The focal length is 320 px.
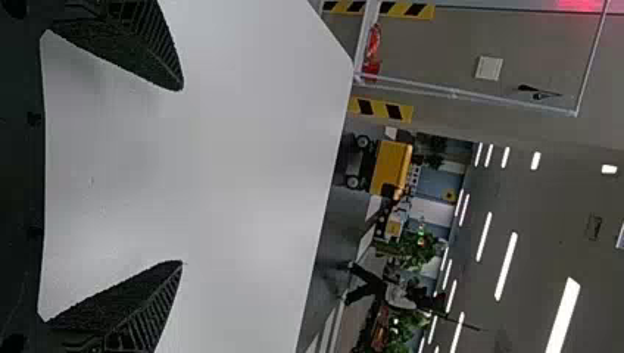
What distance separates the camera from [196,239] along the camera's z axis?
266 millimetres

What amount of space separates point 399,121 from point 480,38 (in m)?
0.663

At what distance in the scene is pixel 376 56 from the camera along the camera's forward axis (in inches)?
74.43

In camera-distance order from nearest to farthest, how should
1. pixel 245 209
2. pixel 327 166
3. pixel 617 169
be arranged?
pixel 245 209 < pixel 327 166 < pixel 617 169

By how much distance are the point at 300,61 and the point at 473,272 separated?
9234 millimetres

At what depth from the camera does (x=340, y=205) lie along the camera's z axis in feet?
14.231

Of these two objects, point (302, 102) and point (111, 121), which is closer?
point (111, 121)

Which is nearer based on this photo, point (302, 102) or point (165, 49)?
point (165, 49)

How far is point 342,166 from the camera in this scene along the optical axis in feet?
13.007

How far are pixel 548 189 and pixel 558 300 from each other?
1806 mm

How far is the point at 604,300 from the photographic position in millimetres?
2856

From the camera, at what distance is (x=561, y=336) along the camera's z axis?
10.782ft

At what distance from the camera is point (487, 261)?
7.128 metres

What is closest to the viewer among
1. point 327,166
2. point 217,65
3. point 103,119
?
point 103,119

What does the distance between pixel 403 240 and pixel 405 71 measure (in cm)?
822.2

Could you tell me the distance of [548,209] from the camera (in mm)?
4568

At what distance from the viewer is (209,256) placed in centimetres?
29.0

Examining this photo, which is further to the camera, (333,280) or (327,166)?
(333,280)

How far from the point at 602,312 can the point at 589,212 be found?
1119 mm

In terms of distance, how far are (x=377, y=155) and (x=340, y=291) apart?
9.351 feet

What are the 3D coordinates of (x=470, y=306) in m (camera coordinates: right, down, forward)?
(3.795, 3.163, 7.596)

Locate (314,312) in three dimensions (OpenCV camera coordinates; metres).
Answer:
(0.027, 1.826, 4.221)

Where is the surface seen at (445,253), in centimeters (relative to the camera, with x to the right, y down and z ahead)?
(471.8, 278.9, 1126.4)
